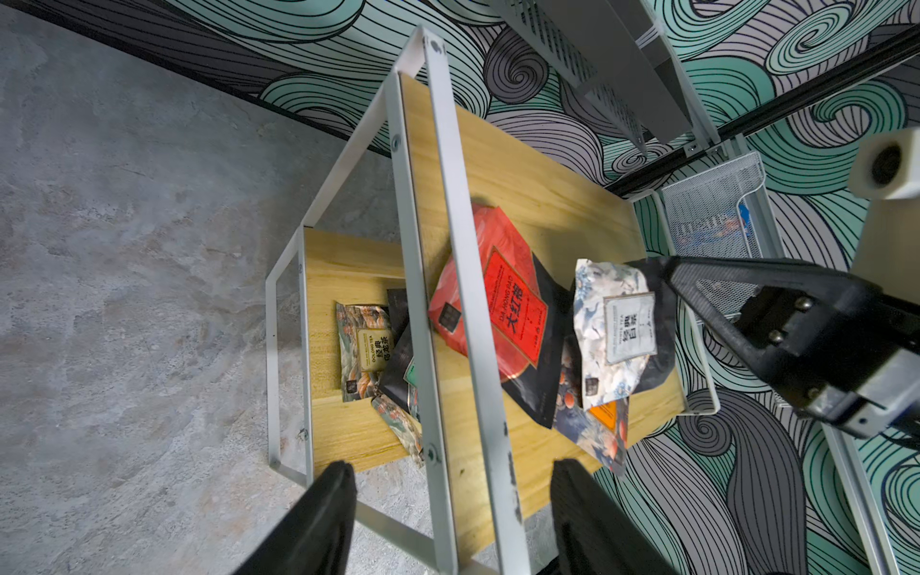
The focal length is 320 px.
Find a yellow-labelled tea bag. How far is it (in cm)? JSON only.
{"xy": [372, 348], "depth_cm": 29.1}
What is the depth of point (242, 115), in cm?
43.3
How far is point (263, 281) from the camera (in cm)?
40.2
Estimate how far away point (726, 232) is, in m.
0.61
